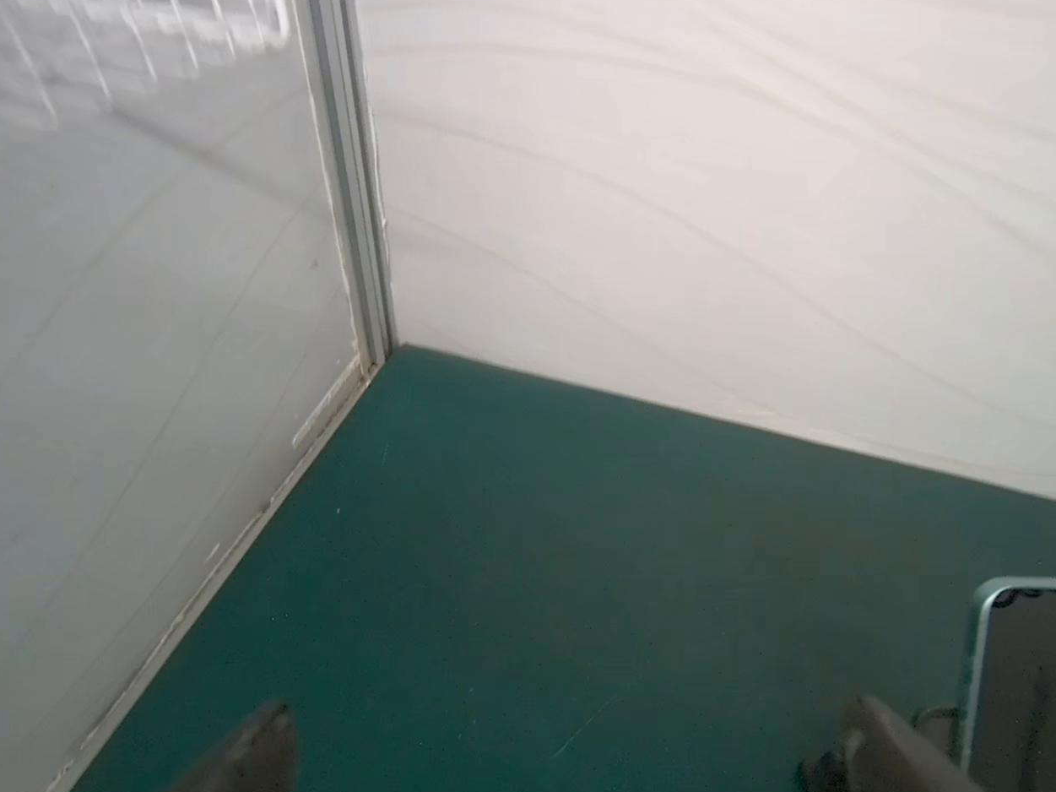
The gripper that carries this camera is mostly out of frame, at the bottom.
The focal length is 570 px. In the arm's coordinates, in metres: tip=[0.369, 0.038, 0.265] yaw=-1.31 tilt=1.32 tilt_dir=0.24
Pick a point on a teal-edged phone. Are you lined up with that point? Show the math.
Teal-edged phone: pixel (1046, 697)
Going straight down, the gripper lands: below the picture
Gap right in the picture ≈ 0.214 m
Gap up in the picture ≈ 0.065 m
Picture right, in the arm's axes = (cos(yaw), sin(yaw)) = (cos(-1.31), sin(-1.31)) = (0.258, -0.966)
Picture up, in the arm's axes = (-sin(yaw), cos(yaw)) = (0.966, 0.258)
Move = gap right · picture right + gap up · picture up = 0.214 · (0.258, -0.966) + 0.065 · (0.966, 0.258) = (0.118, -0.190) m
Goal = tip + move = (0.369, 0.038) + (0.118, -0.190) = (0.487, -0.152) m
Length of the move = √(0.118² + (-0.190)²) = 0.224 m
Lined up (within 0.02 m)? 0.224 ≥ 0.02, so no
